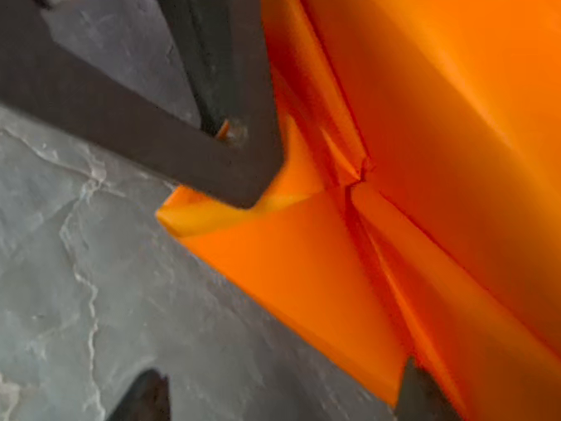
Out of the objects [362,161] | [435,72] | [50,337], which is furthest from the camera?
[50,337]

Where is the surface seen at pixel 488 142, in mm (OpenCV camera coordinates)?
(35, -11, 94)

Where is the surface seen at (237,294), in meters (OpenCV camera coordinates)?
(-0.012, 0.020, 0.164)

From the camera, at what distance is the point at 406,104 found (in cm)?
10.3

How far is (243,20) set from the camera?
10.2 cm

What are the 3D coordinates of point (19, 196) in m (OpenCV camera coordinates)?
(-0.073, -0.005, 0.160)

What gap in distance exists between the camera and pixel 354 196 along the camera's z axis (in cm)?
12.6

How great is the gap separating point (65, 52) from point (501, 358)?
0.09 m

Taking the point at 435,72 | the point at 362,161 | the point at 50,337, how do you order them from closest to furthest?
the point at 435,72 < the point at 362,161 < the point at 50,337

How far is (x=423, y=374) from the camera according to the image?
9.6cm

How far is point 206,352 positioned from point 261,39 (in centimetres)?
8.4

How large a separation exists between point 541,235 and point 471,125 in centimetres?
2.0

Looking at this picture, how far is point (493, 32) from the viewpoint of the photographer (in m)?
0.10

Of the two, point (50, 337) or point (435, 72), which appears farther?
point (50, 337)

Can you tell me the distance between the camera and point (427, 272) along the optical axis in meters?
0.12

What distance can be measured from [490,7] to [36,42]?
0.08m

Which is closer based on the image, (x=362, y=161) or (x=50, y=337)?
(x=362, y=161)

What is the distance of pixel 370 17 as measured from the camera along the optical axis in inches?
3.94

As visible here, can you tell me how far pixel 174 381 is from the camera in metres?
0.16

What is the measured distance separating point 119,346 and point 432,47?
0.11 metres

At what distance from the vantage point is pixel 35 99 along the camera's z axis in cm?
7.5

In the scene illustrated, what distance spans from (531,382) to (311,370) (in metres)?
0.07
